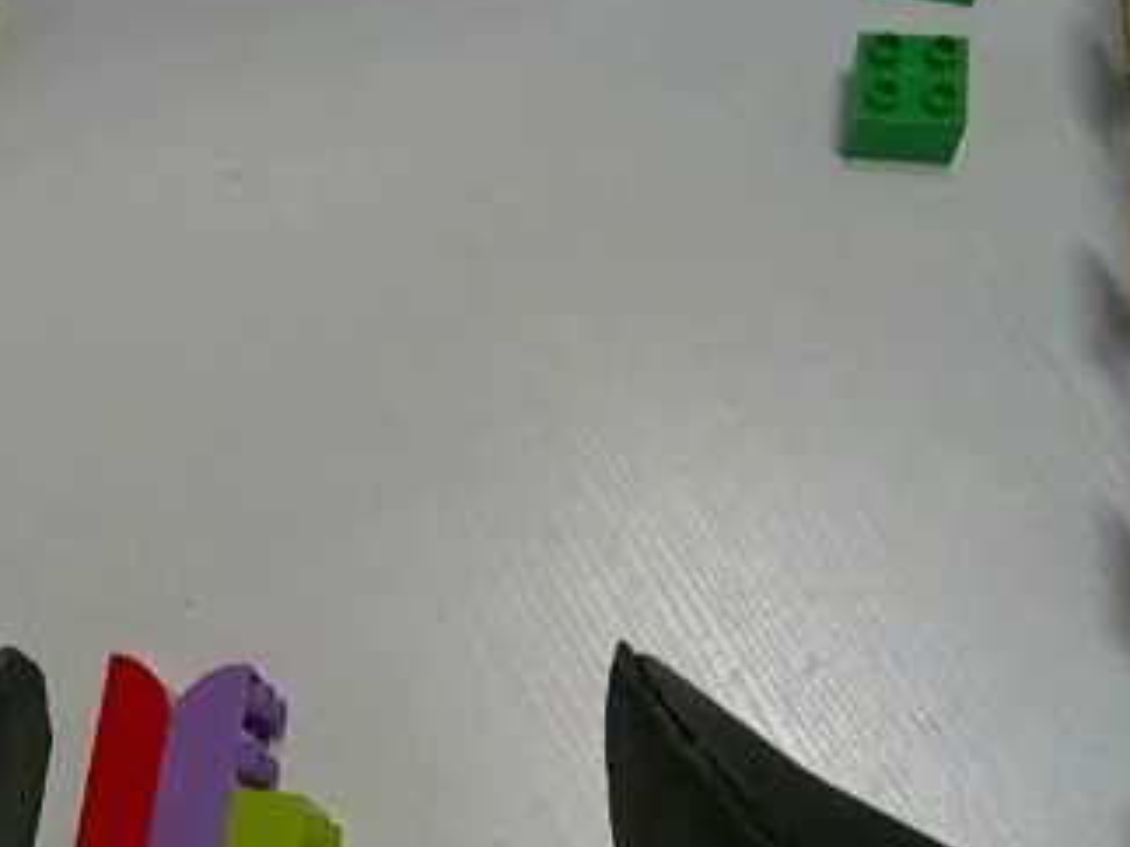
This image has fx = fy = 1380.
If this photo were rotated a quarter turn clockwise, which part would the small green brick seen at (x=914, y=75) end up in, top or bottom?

bottom

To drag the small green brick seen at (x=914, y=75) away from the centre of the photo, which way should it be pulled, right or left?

right

